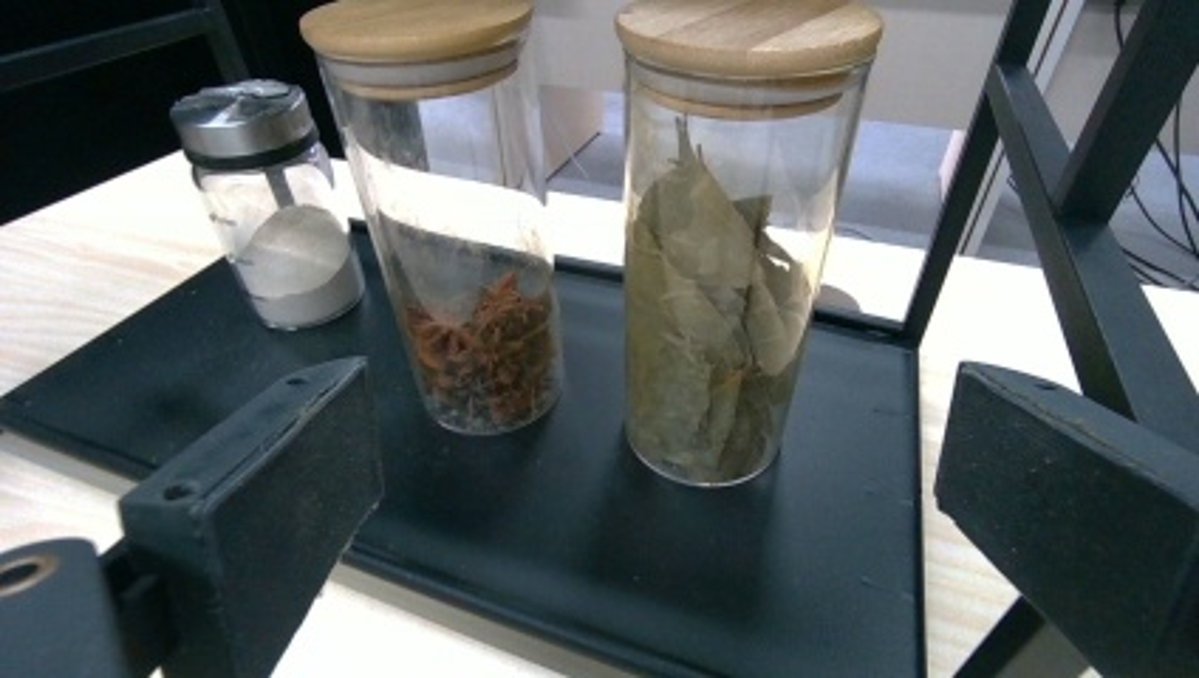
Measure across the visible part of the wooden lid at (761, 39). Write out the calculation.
Actual span ≈ 6.0 cm
Opposite edges: (623, 39), (878, 39)
Span in pixels = 878 - 623 = 255 px
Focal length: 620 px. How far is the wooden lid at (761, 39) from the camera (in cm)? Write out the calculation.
Distance = focal length * actual span / span in pixels = 620 * 6.0 / 255 = 14.6 cm
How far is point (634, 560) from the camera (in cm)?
21.5
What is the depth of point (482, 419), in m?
0.256
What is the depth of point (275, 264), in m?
0.290
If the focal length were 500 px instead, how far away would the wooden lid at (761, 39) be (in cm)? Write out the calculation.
Distance = focal length * actual span / span in pixels = 500 * 6.0 / 255 = 11.8 cm
